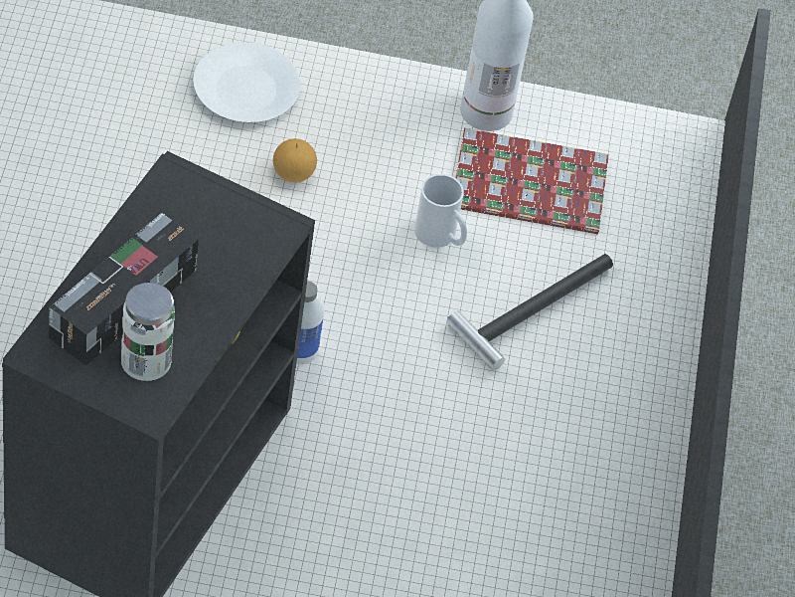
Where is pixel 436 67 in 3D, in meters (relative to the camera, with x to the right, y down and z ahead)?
(0.066, -0.388, 4.552)

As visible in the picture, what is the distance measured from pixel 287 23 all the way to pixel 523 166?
1202 mm

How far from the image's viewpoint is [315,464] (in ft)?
13.241

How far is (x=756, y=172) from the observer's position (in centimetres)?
538.4

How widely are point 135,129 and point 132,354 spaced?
3.170 feet

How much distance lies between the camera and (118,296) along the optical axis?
139.20 inches

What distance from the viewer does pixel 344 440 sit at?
4068mm

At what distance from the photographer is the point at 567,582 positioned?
3956mm

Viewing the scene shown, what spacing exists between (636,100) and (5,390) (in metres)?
2.198

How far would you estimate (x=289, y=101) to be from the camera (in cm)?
444.5

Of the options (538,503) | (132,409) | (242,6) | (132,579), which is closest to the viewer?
(132,409)

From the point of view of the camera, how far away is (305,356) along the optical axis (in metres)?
4.132

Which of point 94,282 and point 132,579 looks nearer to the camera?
point 94,282

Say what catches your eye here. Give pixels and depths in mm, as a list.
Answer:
- book (532, 180): 4408 mm
- jar (147, 331): 3451 mm

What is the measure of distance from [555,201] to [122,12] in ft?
2.633

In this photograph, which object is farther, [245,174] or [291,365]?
[245,174]

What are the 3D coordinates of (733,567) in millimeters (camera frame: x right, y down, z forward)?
(596, 476, 4806)

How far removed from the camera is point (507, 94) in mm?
4413
